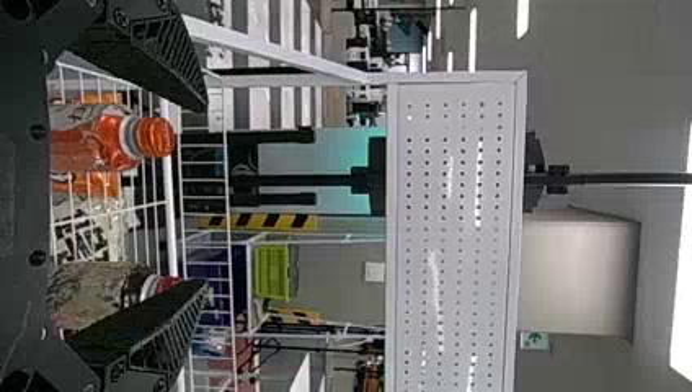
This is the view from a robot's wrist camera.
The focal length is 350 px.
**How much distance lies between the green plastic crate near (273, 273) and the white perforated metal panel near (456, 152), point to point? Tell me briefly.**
Around 165.2 centimetres, point to point.

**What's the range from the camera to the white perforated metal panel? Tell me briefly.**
50.8 centimetres from the camera.

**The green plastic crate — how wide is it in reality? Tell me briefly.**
roughly 21.0 centimetres

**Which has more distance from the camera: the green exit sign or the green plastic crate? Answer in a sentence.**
The green exit sign is further.

